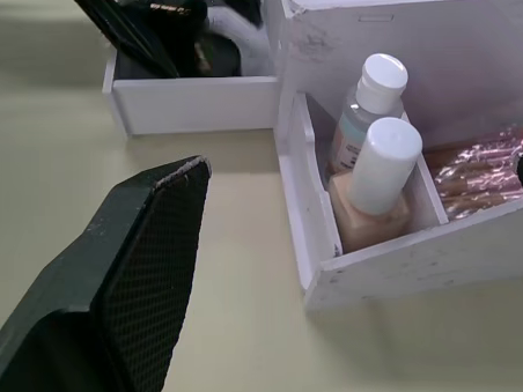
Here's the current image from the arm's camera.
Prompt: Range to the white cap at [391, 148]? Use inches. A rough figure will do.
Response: About 7 inches

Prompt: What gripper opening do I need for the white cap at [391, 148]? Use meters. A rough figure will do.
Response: About 0.02 meters

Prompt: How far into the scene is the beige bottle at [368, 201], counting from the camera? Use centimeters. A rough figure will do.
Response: About 21 centimeters

